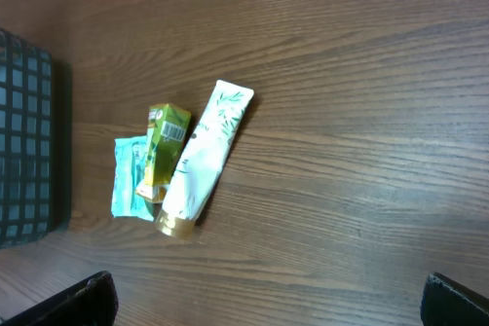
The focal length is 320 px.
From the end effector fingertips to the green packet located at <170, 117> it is 37cm.
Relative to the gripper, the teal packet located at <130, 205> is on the left.
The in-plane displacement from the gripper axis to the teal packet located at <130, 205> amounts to 20cm left and 17cm down.
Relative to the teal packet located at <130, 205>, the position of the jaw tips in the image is lower.
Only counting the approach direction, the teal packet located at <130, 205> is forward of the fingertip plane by 33cm.
